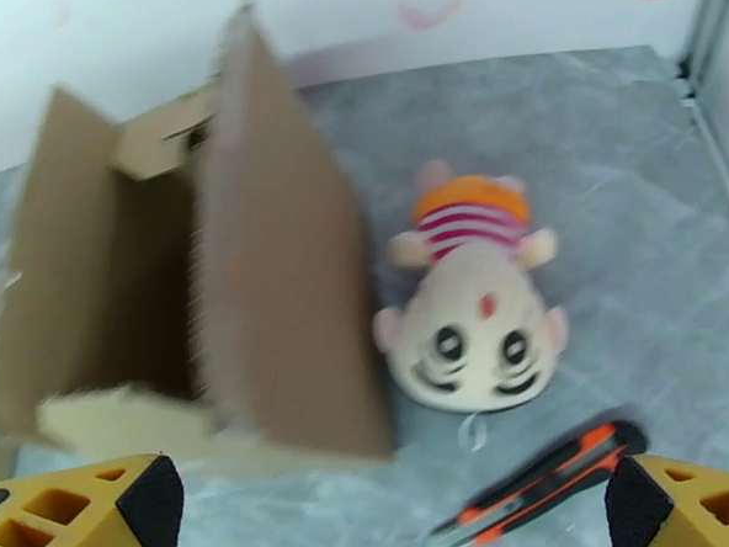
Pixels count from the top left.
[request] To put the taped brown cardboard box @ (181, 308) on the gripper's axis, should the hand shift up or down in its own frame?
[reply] down
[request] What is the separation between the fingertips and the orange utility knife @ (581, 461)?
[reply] 283 millimetres
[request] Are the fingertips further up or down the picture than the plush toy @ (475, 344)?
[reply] down
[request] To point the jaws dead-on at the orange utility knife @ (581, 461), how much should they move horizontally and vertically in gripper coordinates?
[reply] right by 130 millimetres / down by 201 millimetres
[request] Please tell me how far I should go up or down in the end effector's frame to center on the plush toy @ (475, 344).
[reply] down by 108 millimetres
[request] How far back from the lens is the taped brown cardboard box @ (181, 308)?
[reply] 378 millimetres
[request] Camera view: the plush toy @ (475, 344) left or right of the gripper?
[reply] right
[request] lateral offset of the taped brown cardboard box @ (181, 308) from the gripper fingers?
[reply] left by 164 millimetres
